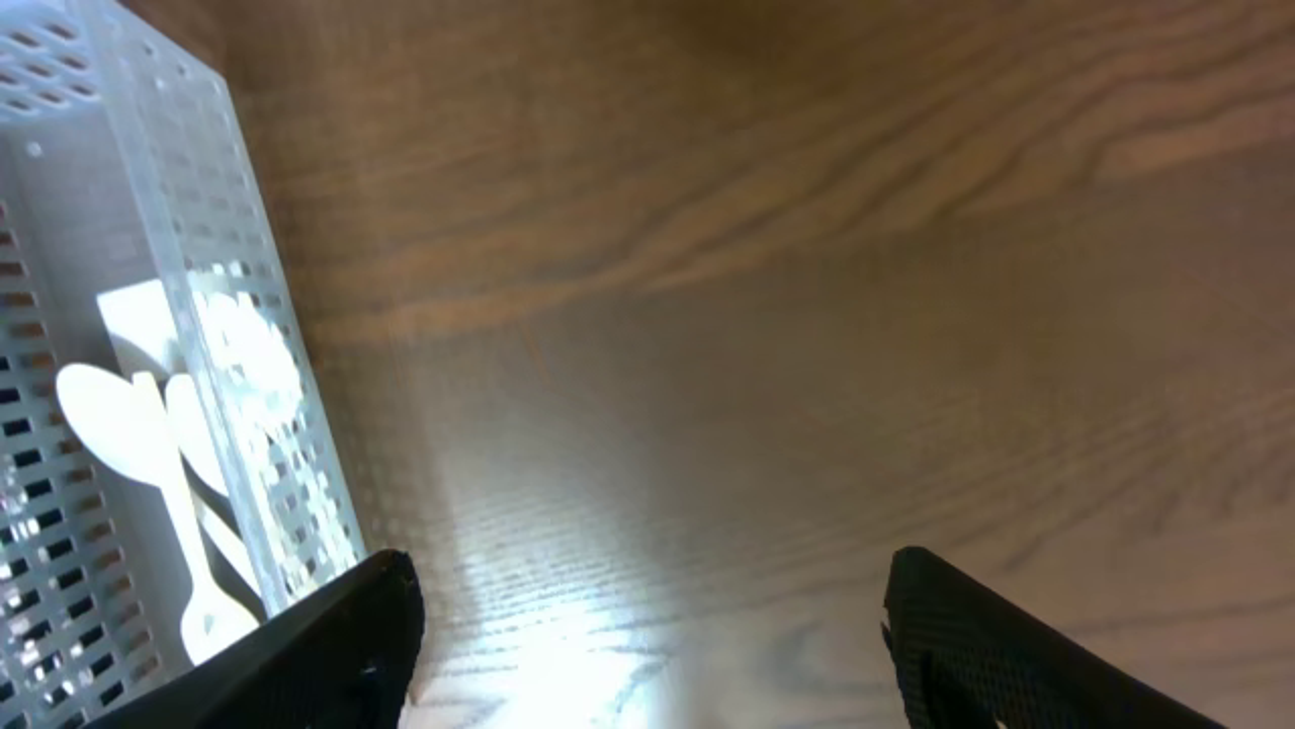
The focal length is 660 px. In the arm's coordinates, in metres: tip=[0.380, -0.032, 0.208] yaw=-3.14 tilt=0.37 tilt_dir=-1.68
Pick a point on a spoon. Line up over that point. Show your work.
Spoon: pixel (132, 444)
Spot straight below the gripper: (623, 404)
Gap right in the image ~ -0.220 m
Gap up in the image ~ -0.017 m
Image right, in the arm's axes = (cos(yaw), sin(yaw)) = (cos(-3.14), sin(-3.14)) = (-1.000, -0.002)
Image up, in the arm's axes = (-sin(yaw), cos(yaw)) = (0.002, -1.000)
Move = gap right * image right + gap up * image up = -0.220 * (-1.000, -0.002) + (-0.017) * (0.002, -1.000) = (0.220, 0.017) m
Goal = tip + move = (0.380, -0.032) + (0.220, 0.017) = (0.600, -0.015) m
Length of the move = sqrt(0.220**2 + 0.017**2) = 0.221 m
Lined up to begin with (within 0.02 m)? 0.221 >= 0.02, so no
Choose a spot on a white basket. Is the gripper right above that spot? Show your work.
White basket: pixel (154, 203)
Spot straight below the gripper: (623, 404)
Gap right in the image ~ -0.156 m
Gap up in the image ~ 0.078 m
Image right, in the arm's axes = (cos(yaw), sin(yaw)) = (cos(-3.14), sin(-3.14)) = (-1.000, -0.002)
Image up, in the arm's axes = (-sin(yaw), cos(yaw)) = (0.002, -1.000)
Move = gap right * image right + gap up * image up = -0.156 * (-1.000, -0.002) + 0.078 * (0.002, -1.000) = (0.156, -0.078) m
Goal = tip + move = (0.380, -0.032) + (0.156, -0.078) = (0.536, -0.110) m
Length of the move = sqrt(0.156**2 + (-0.078)**2) = 0.174 m
Lined up (within 0.02 m)? 0.174 >= 0.02, so no
